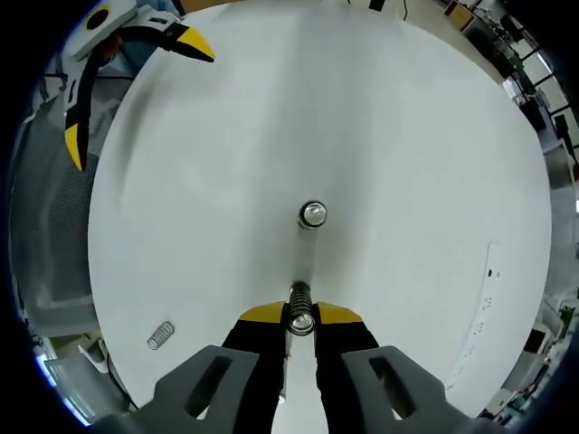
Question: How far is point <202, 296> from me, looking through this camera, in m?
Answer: Roughly 0.151 meters

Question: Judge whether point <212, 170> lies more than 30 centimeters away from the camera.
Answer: No

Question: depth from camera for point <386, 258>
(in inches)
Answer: Roughly 6.1 inches

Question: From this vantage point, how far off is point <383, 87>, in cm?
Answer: Roughly 16.5 centimeters

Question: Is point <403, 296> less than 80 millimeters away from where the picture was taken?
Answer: No

